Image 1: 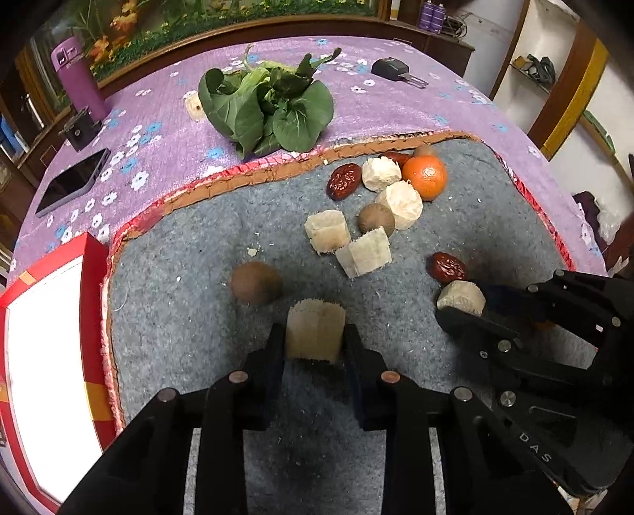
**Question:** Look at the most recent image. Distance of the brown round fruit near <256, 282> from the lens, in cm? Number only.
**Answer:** 12.1

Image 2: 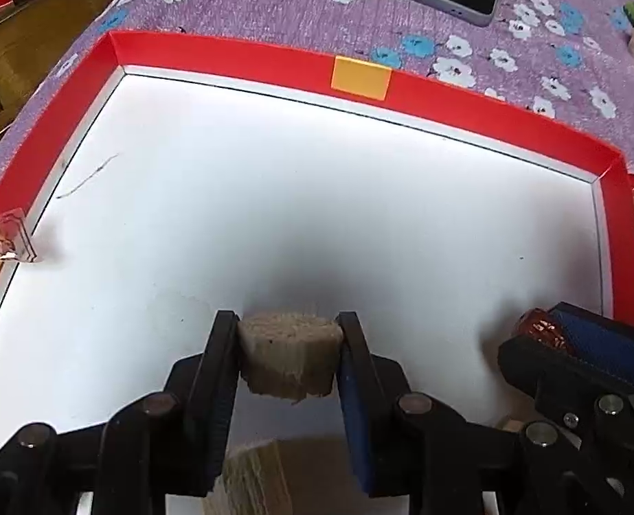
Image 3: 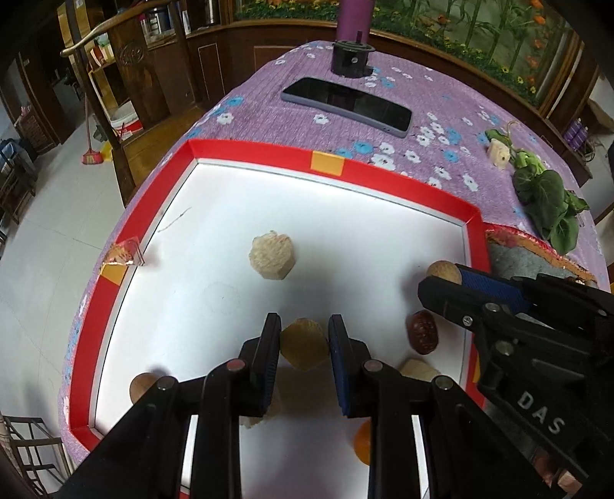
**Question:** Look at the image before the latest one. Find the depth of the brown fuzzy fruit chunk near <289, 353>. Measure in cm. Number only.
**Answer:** 10.7

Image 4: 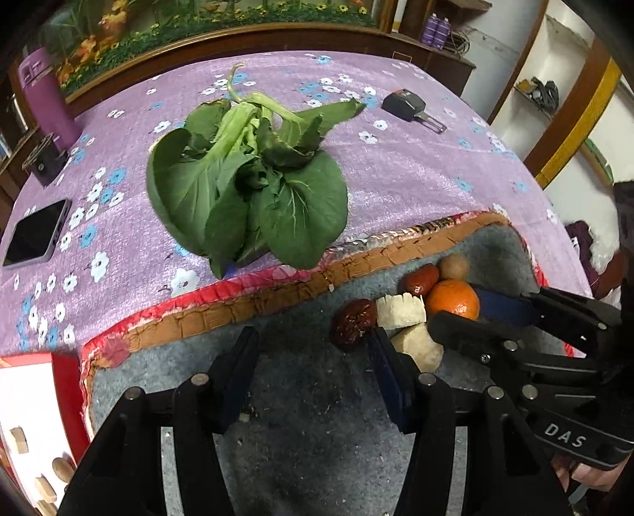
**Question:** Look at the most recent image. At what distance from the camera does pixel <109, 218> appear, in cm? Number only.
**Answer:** 15.8

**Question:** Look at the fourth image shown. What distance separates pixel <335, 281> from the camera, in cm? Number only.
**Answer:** 14.0

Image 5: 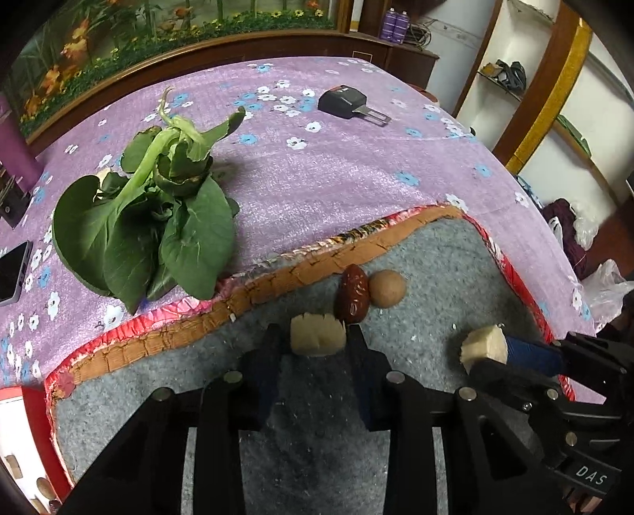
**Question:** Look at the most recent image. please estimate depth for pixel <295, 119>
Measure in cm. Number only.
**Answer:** 23.6

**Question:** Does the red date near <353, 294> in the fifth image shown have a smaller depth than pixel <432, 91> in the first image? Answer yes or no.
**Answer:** yes

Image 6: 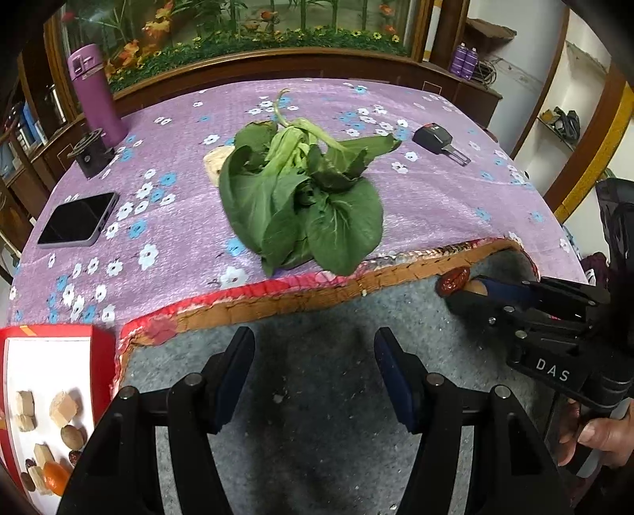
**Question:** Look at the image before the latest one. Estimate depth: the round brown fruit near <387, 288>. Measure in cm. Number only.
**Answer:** 12.4

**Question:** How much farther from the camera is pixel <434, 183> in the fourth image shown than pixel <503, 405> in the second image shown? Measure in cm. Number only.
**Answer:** 5.9

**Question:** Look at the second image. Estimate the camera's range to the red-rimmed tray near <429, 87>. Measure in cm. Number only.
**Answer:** 16.6

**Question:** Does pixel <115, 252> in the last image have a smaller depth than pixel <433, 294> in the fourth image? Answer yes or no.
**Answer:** no

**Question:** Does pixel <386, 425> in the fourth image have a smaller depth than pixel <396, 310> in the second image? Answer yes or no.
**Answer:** yes

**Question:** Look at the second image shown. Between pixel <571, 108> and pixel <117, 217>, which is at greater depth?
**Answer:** pixel <571, 108>

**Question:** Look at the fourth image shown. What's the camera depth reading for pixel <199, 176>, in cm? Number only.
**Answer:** 11.9

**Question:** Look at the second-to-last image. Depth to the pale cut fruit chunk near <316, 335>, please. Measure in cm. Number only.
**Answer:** 11.1

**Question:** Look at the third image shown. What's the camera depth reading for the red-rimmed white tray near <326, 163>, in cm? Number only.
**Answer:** 16.9

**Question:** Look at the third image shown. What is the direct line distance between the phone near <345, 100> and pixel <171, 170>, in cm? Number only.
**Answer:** 21.8

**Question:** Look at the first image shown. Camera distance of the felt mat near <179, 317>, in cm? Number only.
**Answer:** 12.8

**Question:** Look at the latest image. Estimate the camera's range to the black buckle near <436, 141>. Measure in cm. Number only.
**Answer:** 26.6

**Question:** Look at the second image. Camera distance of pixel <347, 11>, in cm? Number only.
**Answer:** 22.3

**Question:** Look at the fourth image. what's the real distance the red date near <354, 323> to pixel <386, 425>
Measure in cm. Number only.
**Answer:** 6.3

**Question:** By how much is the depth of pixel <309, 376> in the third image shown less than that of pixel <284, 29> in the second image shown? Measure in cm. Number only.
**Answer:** 8.8

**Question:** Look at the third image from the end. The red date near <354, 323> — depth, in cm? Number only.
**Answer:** 12.0

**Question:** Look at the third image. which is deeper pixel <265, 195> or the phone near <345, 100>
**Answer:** phone near <345, 100>

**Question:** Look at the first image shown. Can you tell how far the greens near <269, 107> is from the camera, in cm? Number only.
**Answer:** 17.7

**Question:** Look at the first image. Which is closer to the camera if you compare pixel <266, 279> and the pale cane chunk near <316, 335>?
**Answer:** pale cane chunk near <316, 335>

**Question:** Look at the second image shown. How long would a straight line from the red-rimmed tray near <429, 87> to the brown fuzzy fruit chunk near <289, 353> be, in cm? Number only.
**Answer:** 12.6

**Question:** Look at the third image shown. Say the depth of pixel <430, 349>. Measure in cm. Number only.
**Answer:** 12.1

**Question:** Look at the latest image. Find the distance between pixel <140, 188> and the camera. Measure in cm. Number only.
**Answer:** 22.5

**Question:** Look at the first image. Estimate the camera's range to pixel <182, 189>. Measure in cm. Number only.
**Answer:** 15.7

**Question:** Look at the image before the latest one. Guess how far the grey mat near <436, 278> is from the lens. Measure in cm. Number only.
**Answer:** 15.0

